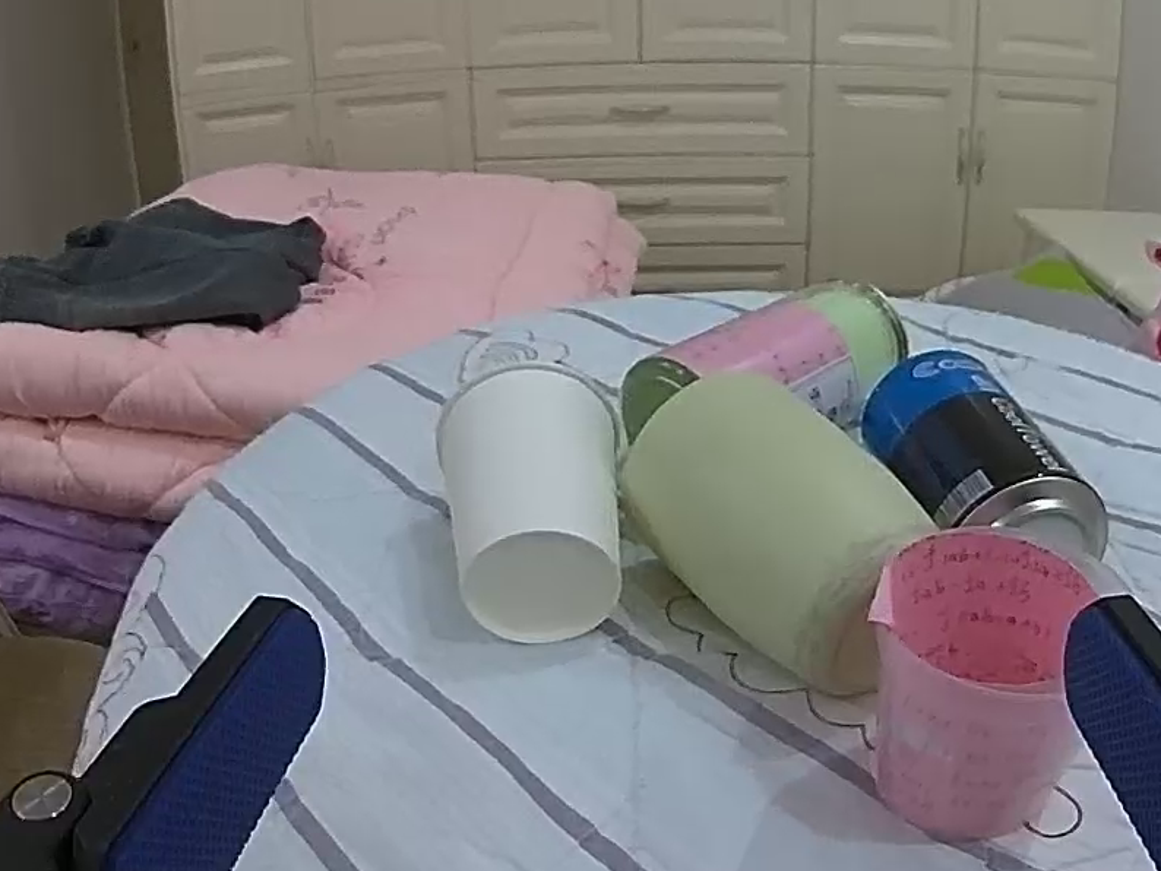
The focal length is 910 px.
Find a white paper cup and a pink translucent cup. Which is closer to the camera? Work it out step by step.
White paper cup: at (525, 434), depth: about 30.3 cm
Pink translucent cup: at (971, 613), depth: about 24.1 cm
Depths: 24.1 < 30.3
Answer: pink translucent cup
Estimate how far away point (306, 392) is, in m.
0.842
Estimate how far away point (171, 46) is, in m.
1.875
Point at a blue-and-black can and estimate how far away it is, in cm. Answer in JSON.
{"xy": [946, 428], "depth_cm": 31.1}
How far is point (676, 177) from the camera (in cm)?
204.4
